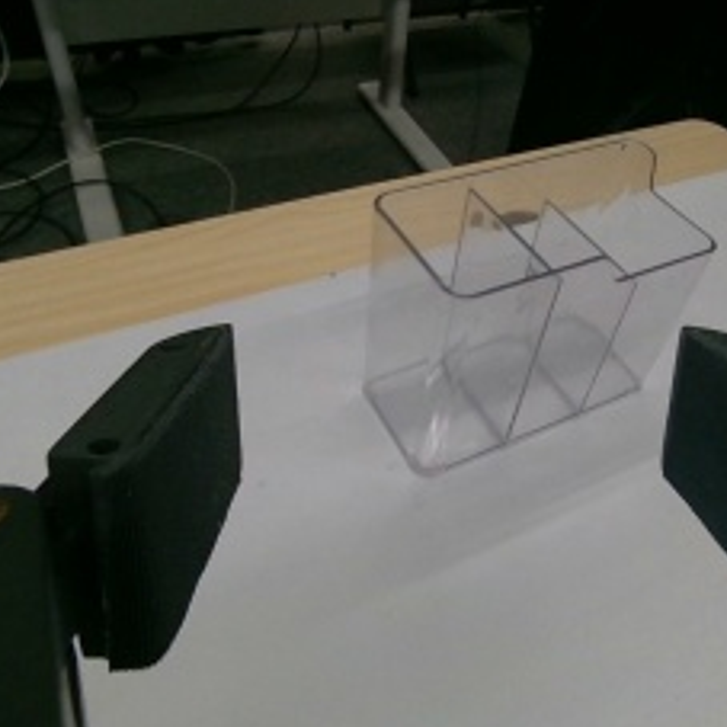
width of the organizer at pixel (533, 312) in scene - 145 mm
